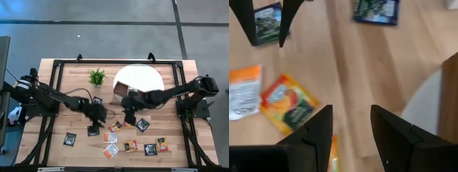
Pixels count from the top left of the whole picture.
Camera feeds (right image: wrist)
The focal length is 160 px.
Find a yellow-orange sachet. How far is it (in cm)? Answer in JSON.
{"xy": [287, 105], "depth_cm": 23.5}
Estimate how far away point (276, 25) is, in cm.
27.3
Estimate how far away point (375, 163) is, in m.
0.212
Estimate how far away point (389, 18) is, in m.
0.267
